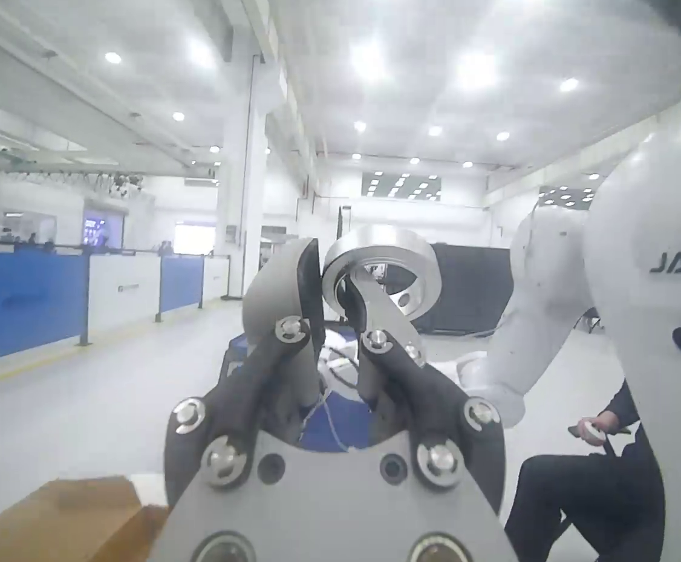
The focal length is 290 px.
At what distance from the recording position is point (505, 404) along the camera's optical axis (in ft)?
1.55

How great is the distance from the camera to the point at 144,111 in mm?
5363

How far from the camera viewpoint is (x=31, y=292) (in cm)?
269.2

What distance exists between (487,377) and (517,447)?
2.26 m

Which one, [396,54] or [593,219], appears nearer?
[593,219]

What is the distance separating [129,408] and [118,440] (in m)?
0.45

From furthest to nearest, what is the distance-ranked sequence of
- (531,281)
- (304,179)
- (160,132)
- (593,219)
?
(304,179) > (160,132) > (531,281) > (593,219)

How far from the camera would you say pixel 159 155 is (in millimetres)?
6275

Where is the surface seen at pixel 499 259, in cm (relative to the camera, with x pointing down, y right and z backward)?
(-32.9, 248.1, -448.3)

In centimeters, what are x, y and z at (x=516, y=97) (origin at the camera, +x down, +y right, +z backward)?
(-356.9, 342.5, -533.4)

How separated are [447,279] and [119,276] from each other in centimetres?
479.6

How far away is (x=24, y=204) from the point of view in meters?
4.50

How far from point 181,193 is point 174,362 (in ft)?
16.19

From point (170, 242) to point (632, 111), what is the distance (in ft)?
32.65

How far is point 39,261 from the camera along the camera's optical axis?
9.030 feet

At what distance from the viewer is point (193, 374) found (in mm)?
2878

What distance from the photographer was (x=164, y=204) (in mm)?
6545

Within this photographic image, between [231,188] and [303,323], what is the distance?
5.89 m

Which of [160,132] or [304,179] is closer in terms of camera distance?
[160,132]

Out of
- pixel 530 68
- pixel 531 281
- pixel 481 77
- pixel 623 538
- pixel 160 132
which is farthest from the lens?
pixel 160 132

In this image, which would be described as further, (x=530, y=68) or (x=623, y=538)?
(x=530, y=68)

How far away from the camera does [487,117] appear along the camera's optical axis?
6011 mm

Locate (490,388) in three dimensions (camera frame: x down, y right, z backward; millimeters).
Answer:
(177, 247, -480)
